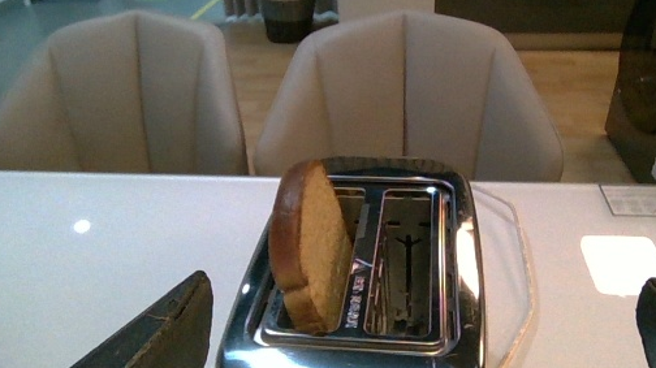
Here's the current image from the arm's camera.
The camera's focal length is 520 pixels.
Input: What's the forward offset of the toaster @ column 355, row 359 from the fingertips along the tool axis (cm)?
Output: 11.7 cm
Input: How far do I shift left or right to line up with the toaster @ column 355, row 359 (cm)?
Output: 2.2 cm left
